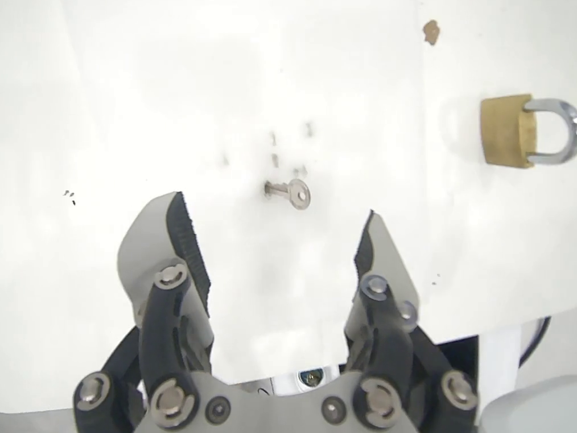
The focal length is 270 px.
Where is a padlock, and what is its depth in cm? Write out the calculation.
Position in the image: (508, 124)
Opposite edges: (529, 94), (536, 163)
Apparent size = sqrt((536 - 529)^2 + (163 - 94)^2) = 69 px
Real size ≈ 4.0 cm
Depth = focal length * real size / apparent size = 270 * 4.0 / 69 = 15.7 cm
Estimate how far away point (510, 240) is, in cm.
21.3
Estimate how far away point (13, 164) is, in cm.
16.6
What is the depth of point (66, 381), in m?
0.216
